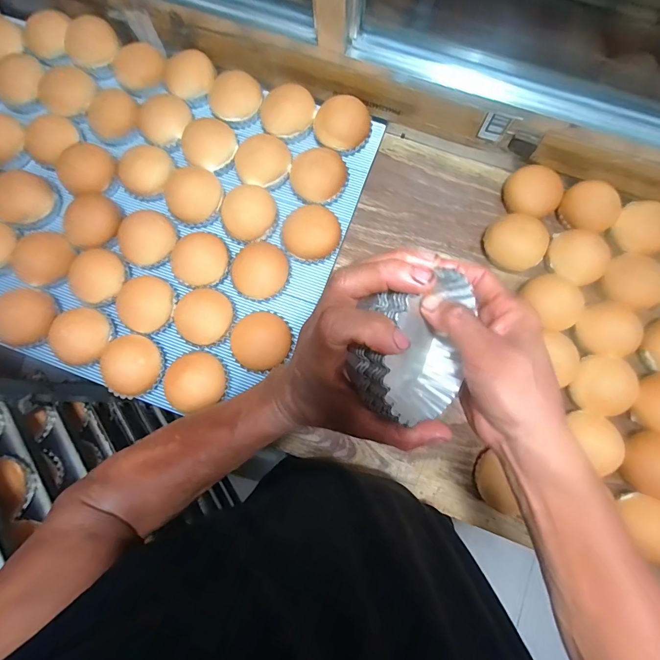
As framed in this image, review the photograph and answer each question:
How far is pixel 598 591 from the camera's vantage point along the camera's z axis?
229 millimetres

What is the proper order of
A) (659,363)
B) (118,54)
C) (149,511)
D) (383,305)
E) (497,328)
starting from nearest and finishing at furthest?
(383,305), (497,328), (149,511), (659,363), (118,54)

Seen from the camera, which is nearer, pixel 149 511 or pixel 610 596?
pixel 610 596

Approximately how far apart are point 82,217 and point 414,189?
0.579 m

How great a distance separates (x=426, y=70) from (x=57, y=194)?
659 millimetres

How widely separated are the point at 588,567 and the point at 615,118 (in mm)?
626

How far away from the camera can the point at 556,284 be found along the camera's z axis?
594 millimetres

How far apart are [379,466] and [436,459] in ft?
0.305

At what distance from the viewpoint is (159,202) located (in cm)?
66.5

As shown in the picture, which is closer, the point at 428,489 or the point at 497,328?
the point at 497,328

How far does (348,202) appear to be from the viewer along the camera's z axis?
64.7 centimetres

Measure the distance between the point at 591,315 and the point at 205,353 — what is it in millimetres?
614

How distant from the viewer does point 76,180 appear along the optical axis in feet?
1.987

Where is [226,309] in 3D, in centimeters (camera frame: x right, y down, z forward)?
(-16.1, -3.2, 57.0)

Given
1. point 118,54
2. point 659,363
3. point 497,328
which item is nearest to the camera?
point 497,328

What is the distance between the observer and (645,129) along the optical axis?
551mm

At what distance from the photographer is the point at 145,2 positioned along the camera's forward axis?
2.017 ft

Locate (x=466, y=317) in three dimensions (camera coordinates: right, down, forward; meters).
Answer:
(0.087, -0.008, 0.234)

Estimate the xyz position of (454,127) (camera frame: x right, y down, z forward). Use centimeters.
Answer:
(20.9, -34.2, 61.7)

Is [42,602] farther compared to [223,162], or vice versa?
[223,162]

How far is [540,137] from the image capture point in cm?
58.5

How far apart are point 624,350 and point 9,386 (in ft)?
3.050

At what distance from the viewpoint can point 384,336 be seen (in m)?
0.186
